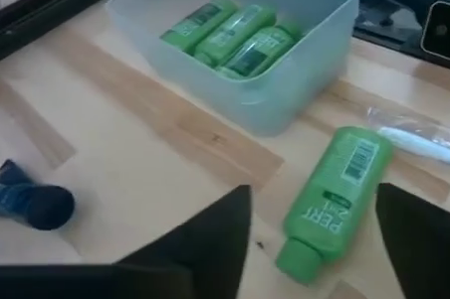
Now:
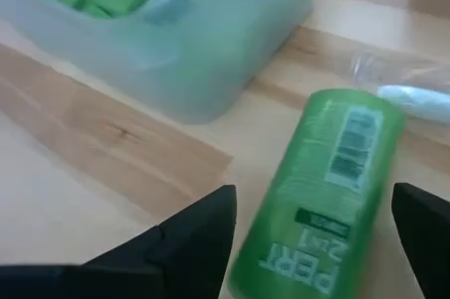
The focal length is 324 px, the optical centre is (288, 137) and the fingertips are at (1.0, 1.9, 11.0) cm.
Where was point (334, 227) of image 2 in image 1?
[343, 202]
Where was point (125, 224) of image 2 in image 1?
[215, 190]
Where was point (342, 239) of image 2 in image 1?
[347, 209]
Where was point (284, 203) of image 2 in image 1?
[316, 186]
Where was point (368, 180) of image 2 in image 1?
[365, 181]
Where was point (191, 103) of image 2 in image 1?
[264, 125]
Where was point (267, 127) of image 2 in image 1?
[308, 144]
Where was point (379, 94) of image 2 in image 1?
[379, 133]
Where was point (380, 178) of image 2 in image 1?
[372, 181]
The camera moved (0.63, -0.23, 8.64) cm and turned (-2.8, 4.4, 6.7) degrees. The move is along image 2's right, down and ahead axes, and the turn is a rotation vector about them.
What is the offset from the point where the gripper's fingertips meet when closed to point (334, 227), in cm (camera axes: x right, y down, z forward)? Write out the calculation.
Match in image 1: (343, 202)
Lens distortion: small
Corrected for the turn = (343, 202) rotated by (2.8, -4.4, -6.7) degrees = (324, 180)
Disparity in y = 180 - 227 = -47 px
Pixels from centre = 180 - 137 = 43 px
Depth = (focal length × move down - pixels from centre × move ahead) / disparity = (324 × (-0.23) - 43 × 8.64) / (-47) = (-74.52 - 371.52) / (-47) = -446.04 / (-47) = 9.5 cm
Right of the camera = (x - centre x) × depth / focal length = (334 - 288) × 9.5 / 324 = 1.3 cm
Down from the camera = (y - centre y) × depth / focal length = (227 - 137) × 9.5 / 324 = 2.6 cm
Offset = (right, down, depth) - fingertips = (1.3, 2.6, 9.5) - (1.0, 1.9, 11.0) = (0.3, 0.7, -1.5) cm
Between the fingers? yes
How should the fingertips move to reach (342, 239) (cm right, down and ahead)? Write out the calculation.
Match in image 1: (347, 209)
Lens distortion: small
Corrected for the turn = (347, 209) rotated by (2.8, -4.4, -6.7) degrees = (328, 186)
Disparity in y = 186 - 239 = -53 px
Pixels from centre = 186 - 137 = 49 px
Depth = (focal length × move down - pixels from centre × move ahead) / disparity = (324 × (-0.23) - 49 × 8.64) / (-53) = (-74.52 - 423.36) / (-53) = -497.88 / (-53) = 9.4 cm
Right of the camera = (x - centre x) × depth / focal length = (342 - 288) × 9.4 / 324 = 1.6 cm
Down from the camera = (y - centre y) × depth / focal length = (239 - 137) × 9.4 / 324 = 3.0 cm
Offset = (right, down, depth) - fingertips = (1.6, 3.0, 9.4) - (1.0, 1.9, 11.0) = (0.6, 1.1, -1.6) cm
Between the fingers? yes
